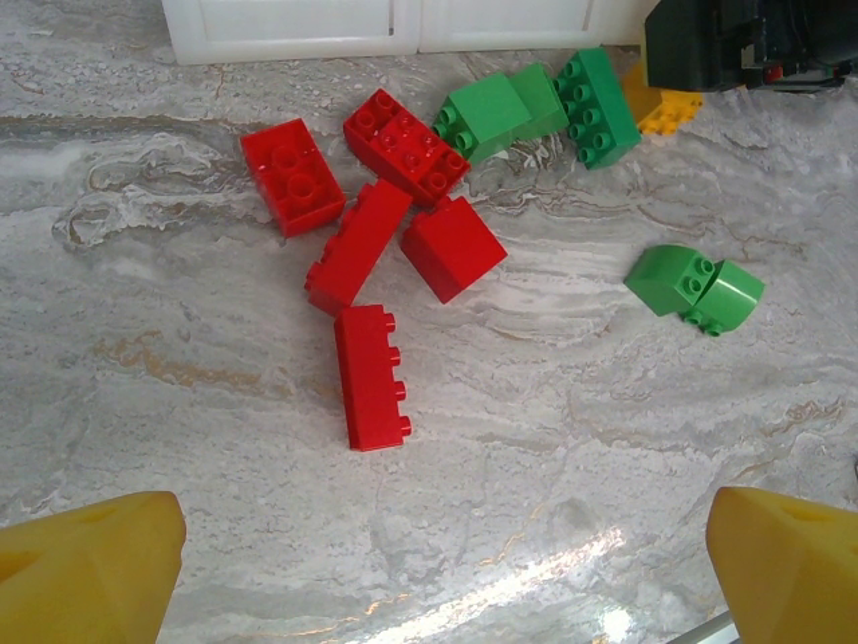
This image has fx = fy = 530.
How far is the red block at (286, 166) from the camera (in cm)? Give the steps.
Actual span ≈ 5.2 cm
Edges: (267, 129), (319, 226)
Span in the image = √((319 − 267)² + (226 − 129)²) = 110 px
Depth = focal length × actual span / span in the image = 530 × 5.2 / 110 = 25.1 cm
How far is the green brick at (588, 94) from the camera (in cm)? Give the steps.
Actual span ≈ 6.7 cm
Edges: (573, 56), (615, 161)
Span in the image = √((615 − 573)² + (161 − 56)²) = 113 px
Depth = focal length × actual span / span in the image = 530 × 6.7 / 113 = 31.4 cm
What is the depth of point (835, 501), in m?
0.331
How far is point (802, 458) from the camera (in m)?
0.331
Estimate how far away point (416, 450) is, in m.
0.261
